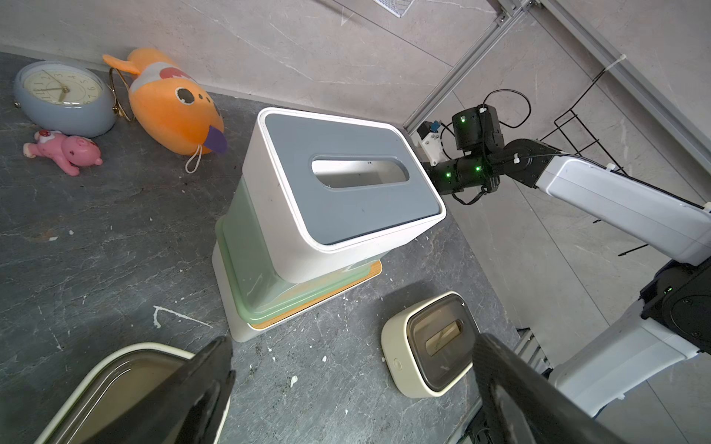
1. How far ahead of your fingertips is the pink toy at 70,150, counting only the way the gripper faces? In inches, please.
Looks like 9.4 in.
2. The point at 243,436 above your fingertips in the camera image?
No.
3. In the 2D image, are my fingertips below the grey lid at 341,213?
Yes.
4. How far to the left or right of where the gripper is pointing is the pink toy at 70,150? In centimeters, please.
Roughly 34.5 cm to the left.
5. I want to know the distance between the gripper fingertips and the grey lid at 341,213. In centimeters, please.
10.4 cm from the fingertips.
